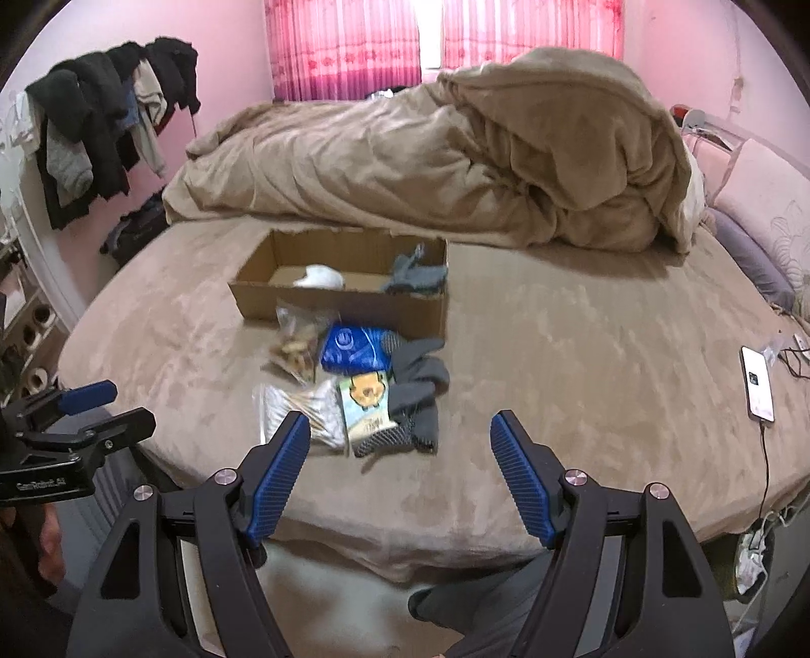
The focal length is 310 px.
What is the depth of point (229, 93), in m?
1.645
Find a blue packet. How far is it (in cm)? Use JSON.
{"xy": [353, 350], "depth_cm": 32.2}
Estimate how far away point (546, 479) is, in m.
0.074
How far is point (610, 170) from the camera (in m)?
0.341
